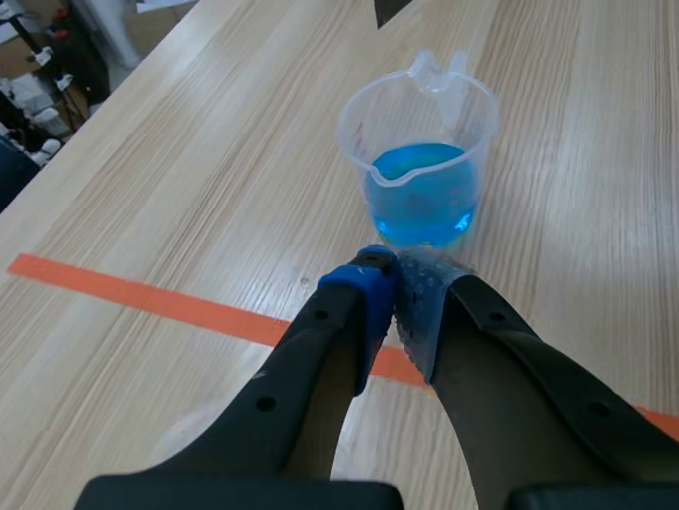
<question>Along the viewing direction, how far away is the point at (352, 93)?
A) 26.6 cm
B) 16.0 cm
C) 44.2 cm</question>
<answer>C</answer>
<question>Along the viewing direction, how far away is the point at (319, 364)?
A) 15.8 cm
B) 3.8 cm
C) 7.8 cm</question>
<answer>C</answer>
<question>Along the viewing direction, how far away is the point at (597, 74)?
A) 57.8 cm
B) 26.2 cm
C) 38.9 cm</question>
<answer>C</answer>
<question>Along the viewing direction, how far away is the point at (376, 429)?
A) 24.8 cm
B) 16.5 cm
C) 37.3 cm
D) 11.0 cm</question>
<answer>A</answer>
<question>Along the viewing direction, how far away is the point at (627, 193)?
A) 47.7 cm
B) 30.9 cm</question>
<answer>B</answer>
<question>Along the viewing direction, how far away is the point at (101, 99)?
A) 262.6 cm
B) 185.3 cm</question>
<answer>B</answer>
